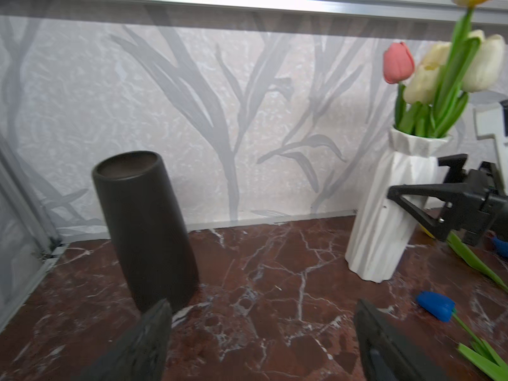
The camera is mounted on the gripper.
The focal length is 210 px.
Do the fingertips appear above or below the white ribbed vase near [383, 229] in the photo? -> below
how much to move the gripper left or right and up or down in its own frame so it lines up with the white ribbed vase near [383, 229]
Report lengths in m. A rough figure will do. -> right: 0.19m, then down: 0.11m
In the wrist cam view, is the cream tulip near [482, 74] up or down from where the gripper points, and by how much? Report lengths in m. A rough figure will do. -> up: 0.09m
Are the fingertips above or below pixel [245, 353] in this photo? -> above
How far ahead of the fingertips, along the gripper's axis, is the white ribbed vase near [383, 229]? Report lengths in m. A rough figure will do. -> 0.20m
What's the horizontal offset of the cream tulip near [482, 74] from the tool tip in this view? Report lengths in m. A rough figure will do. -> right: 0.22m
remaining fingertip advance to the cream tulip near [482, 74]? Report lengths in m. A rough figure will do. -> 0.17m
